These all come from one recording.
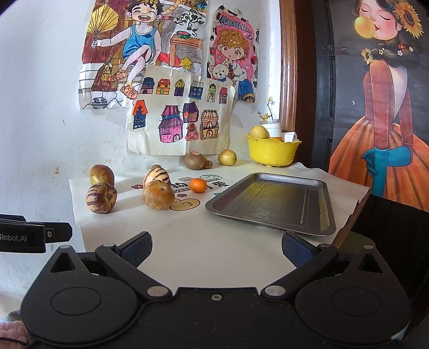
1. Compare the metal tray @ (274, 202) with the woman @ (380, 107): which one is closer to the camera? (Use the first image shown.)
The metal tray.
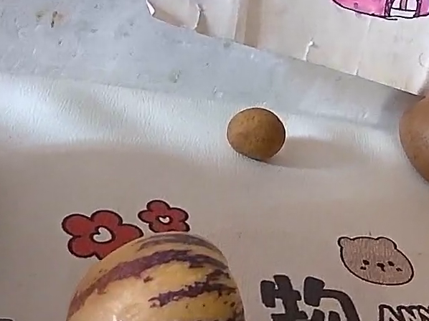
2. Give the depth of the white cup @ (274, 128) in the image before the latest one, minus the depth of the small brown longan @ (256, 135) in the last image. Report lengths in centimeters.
39.2 cm.
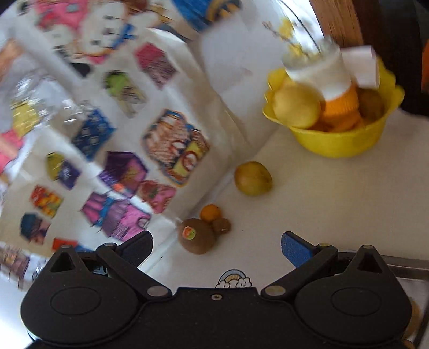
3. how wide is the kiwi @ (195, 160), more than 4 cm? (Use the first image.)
Yes.
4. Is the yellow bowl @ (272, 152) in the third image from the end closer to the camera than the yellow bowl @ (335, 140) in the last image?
No.
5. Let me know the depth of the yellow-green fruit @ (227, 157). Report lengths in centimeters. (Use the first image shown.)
64.8 cm.
